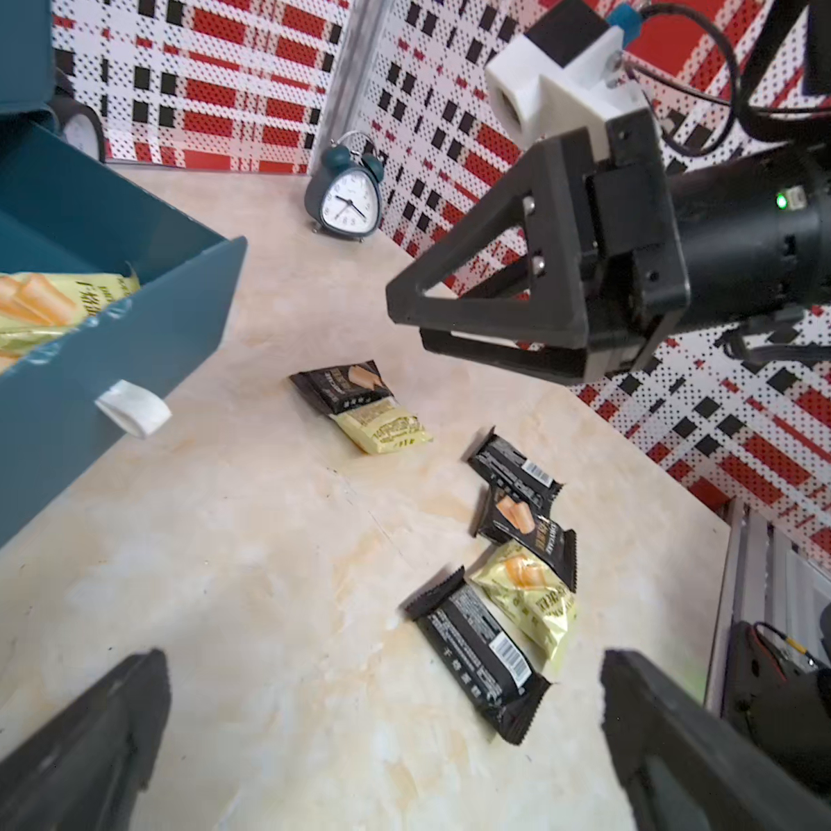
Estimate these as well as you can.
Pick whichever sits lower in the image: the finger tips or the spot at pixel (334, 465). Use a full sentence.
In the image, the finger tips appear lower than the spot at pixel (334, 465).
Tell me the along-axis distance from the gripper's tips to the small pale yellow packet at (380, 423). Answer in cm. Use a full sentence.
The approach depth from the fingertips to the small pale yellow packet at (380, 423) is about 25.0 cm.
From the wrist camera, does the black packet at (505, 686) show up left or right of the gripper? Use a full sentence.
The side of the gripper that the black packet at (505, 686) is on is the right.
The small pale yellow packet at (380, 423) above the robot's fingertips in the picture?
Yes.
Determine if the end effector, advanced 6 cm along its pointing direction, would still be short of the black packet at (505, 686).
Yes.
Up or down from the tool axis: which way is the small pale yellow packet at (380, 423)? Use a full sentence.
In the gripper's own frame, pointing straight at the small pale yellow packet at (380, 423) requires the gripper to move down.
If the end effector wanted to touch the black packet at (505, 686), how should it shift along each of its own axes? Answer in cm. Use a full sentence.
Measured from the fingertips in the gripper frame, the black packet at (505, 686) lies 7.2 cm right, 16.6 cm down and 11.1 cm forward.
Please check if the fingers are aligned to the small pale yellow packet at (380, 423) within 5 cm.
No.
